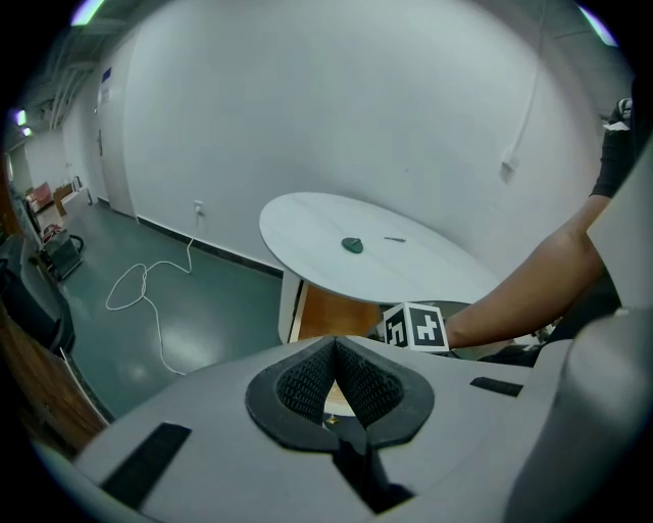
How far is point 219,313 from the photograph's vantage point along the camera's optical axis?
86.4 cm

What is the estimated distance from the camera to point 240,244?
1072 mm

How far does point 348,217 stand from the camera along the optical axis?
523 mm

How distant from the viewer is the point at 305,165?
0.706 metres

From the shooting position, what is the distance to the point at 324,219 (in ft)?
1.491

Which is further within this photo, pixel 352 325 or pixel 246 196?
pixel 246 196

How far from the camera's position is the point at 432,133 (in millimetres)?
514

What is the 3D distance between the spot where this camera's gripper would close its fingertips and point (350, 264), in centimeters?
22.2

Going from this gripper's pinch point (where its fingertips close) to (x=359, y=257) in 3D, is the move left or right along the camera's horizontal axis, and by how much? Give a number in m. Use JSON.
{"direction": "right", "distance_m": 0.062}

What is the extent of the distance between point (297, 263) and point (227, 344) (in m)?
0.871

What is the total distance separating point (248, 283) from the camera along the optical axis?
1103mm

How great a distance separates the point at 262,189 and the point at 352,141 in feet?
1.800

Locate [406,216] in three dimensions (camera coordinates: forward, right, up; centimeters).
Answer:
(77.2, 41.8, 24.0)

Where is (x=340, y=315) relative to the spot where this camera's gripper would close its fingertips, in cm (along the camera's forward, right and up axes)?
(38.7, 2.8, -13.0)

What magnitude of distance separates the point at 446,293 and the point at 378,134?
0.705 m

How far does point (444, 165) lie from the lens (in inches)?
23.10

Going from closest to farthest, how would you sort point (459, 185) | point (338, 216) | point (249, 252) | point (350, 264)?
point (350, 264)
point (338, 216)
point (459, 185)
point (249, 252)

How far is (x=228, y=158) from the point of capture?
71.5cm

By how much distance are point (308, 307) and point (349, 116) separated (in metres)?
0.817

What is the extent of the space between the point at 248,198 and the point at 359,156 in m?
0.683

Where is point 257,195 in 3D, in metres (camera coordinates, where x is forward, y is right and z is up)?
(0.833, -0.428, 0.385)

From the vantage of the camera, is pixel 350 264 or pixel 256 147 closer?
pixel 350 264

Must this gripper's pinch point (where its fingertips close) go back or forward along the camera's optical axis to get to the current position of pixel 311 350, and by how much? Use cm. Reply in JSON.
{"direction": "back", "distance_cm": 2.5}

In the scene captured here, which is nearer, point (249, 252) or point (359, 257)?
point (359, 257)

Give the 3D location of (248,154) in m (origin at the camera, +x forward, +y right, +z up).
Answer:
(0.695, -0.446, 0.580)

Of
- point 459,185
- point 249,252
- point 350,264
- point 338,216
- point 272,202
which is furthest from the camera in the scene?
point 249,252

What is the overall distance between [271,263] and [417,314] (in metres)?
1.099
